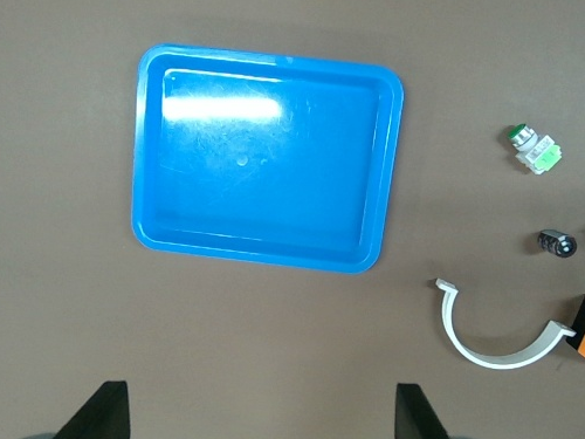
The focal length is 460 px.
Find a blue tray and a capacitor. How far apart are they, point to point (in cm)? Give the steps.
Blue tray: pixel (265, 156), depth ≈ 60.3 cm
Capacitor: pixel (558, 244), depth ≈ 56.3 cm
Difference across the image ≈ 38.7 cm
Depth difference = 60.3 - 56.3 = 4.0 cm
Distance = √(difference across the image² + depth difference²) = √(38.7² + 4.0²) = 38.9 cm
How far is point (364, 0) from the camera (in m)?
0.56
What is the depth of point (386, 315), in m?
0.64
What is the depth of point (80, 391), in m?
0.69
